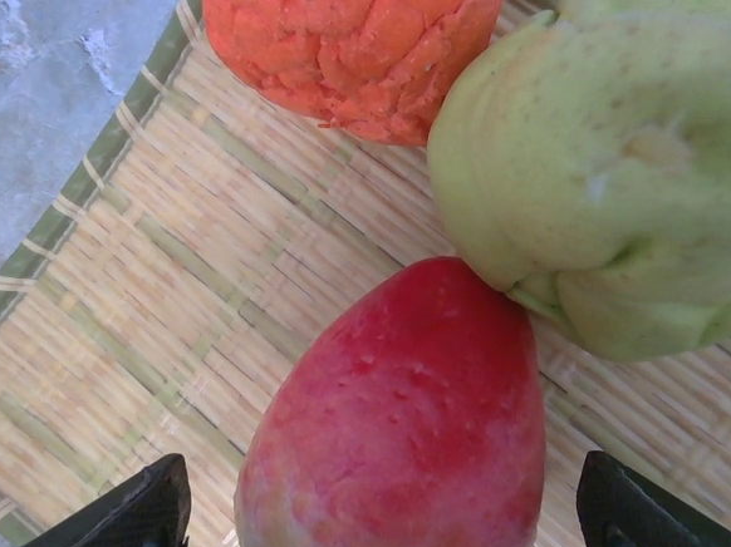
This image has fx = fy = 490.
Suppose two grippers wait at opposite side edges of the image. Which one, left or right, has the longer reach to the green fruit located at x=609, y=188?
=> Left.
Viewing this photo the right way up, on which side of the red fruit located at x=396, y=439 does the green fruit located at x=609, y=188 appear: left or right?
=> Right.
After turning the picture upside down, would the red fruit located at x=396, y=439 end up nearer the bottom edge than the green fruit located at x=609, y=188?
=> No.
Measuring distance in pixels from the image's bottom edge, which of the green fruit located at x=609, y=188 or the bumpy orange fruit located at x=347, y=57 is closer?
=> The green fruit.
